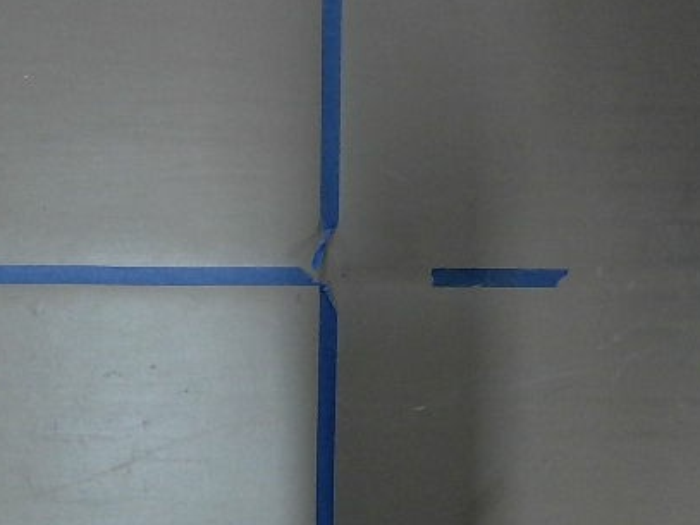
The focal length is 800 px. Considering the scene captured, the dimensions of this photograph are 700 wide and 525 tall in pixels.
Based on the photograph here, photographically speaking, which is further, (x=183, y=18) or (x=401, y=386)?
(x=401, y=386)

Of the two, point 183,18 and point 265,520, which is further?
point 265,520

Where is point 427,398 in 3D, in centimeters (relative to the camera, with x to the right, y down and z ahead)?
(4.4, 7.7, 44.8)

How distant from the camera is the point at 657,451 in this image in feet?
1.510

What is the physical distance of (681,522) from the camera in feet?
1.533

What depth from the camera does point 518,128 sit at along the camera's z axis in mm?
430

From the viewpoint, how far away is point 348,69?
42.0cm

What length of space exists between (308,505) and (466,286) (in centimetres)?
15.4

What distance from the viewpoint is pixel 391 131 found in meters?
0.426

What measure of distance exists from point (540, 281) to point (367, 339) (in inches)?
3.97

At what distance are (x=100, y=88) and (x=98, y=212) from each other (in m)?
0.065

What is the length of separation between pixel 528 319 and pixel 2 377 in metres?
0.294

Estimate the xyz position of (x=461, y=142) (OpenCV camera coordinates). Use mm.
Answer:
(59, -64, 429)

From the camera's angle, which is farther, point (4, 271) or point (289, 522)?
point (289, 522)

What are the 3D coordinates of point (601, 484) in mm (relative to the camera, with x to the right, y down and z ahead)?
(145, 128, 461)

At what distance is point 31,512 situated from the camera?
1.456ft

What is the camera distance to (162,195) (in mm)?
423

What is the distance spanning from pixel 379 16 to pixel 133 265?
185 mm

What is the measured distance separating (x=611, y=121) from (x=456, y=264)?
111 millimetres

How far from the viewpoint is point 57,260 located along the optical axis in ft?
1.393

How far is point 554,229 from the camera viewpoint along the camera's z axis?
0.439 m
